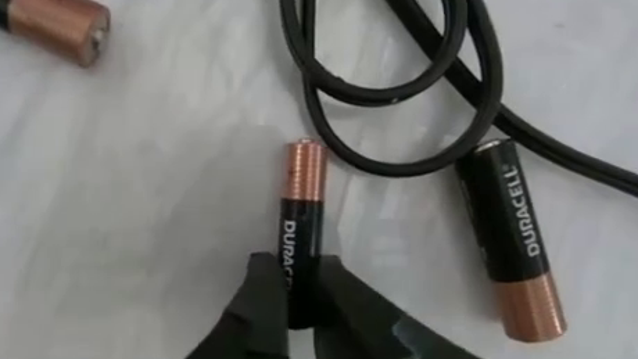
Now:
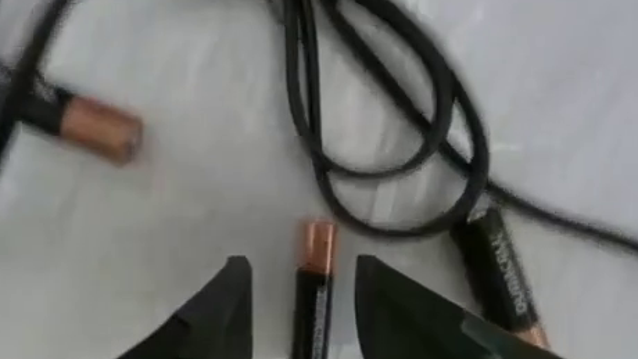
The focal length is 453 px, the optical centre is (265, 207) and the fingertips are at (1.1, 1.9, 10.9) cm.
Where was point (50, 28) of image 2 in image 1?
out of view
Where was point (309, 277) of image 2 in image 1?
[294, 207]
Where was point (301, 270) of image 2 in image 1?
[286, 201]
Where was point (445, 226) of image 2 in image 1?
[449, 161]
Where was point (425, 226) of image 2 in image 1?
[425, 161]
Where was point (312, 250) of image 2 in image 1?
[299, 179]
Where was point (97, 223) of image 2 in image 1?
[50, 142]
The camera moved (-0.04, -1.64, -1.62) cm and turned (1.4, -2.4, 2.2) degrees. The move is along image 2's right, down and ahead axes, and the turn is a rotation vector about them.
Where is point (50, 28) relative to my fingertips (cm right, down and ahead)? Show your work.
Match in image 1: out of view, so can't triangulate
Depth by eye ≈ 10.4 cm
Right of the camera = (x - centre x) · depth / focal length = (50 - 265) · 10.4 / 453 = -4.9 cm
Down from the camera = (y - centre y) · depth / focal length = (28 - 207) · 10.4 / 453 = -4.1 cm
Offset = (right, down, depth) - fingertips = (-4.9, -4.1, 10.4) - (1.1, 1.9, 10.9) = (-6.0, -6.0, -0.5) cm
If I closed now, would that point be between the fingertips? no
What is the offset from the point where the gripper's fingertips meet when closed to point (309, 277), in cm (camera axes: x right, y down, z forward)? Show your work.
Match in image 1: (294, 207)
Lens distortion: small
Without the rotation = (294, 207) rotated by (-1.4, 2.4, -2.2) degrees = (313, 217)
Disparity in y = 217 - 277 = -60 px
Pixels from centre = 217 - 207 = 10 px
Depth = (focal length · move down - pixels from centre · move ahead) / disparity = (453 · (-1.64) - 10 · (-1.62)) / (-60) = (-742.92 - (-16.2)) / (-60) = -726.72 / (-60) = 12.1 cm
Right of the camera = (x - centre x) · depth / focal length = (309 - 265) · 12.1 / 453 = 1.2 cm
Down from the camera = (y - centre y) · depth / focal length = (277 - 207) · 12.1 / 453 = 1.9 cm
Offset = (right, down, depth) - fingertips = (1.2, 1.9, 12.1) - (1.1, 1.9, 10.9) = (0.1, 0.0, 1.2) cm
If I closed now, would that point be between the fingertips? maybe
